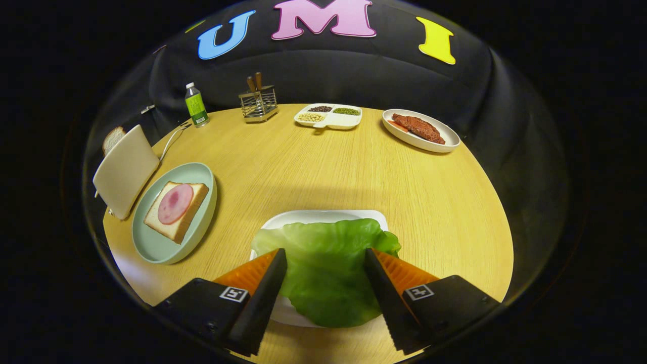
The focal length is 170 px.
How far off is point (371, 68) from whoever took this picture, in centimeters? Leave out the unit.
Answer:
41.5
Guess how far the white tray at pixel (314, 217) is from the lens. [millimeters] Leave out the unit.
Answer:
184
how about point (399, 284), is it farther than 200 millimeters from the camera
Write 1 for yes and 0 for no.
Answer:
0
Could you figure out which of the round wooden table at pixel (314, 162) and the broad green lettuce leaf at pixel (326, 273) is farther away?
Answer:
round wooden table
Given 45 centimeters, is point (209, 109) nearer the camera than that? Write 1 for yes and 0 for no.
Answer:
0
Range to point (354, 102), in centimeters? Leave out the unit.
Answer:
54.1
